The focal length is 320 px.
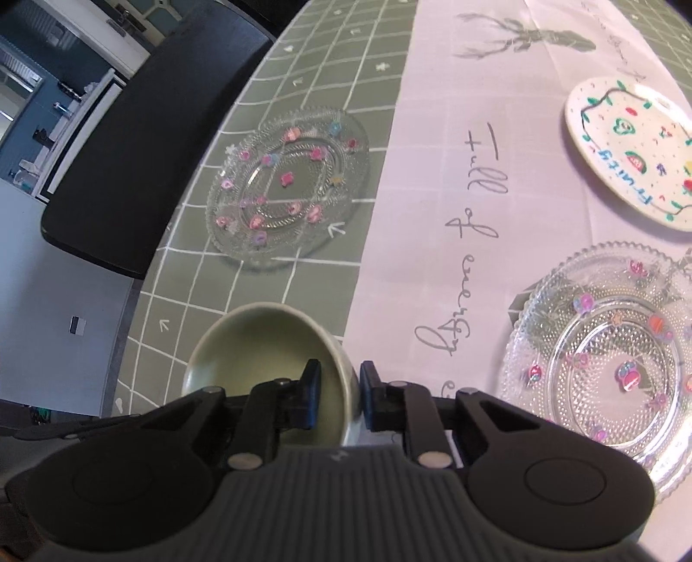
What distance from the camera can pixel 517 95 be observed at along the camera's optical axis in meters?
0.190

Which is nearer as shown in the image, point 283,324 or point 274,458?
point 274,458

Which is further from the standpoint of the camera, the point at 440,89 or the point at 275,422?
the point at 440,89

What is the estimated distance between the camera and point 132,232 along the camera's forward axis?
0.925 feet

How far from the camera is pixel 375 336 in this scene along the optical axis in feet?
0.595

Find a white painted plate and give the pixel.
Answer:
(631, 151)

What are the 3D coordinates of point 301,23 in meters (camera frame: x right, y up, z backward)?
(-0.061, 0.403, -0.363)

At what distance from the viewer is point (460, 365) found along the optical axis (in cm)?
15.7

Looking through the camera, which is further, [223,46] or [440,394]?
[223,46]

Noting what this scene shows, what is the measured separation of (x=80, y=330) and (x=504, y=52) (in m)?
1.778

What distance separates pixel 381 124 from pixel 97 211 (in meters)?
0.285

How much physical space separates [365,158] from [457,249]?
100mm

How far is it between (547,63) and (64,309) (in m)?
1.765

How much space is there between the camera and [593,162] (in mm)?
144

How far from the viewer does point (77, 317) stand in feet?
3.851

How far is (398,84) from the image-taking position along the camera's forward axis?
0.239 metres

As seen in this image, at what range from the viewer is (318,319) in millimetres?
199

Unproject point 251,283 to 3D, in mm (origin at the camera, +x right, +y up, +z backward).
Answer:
(-65, 5, -229)
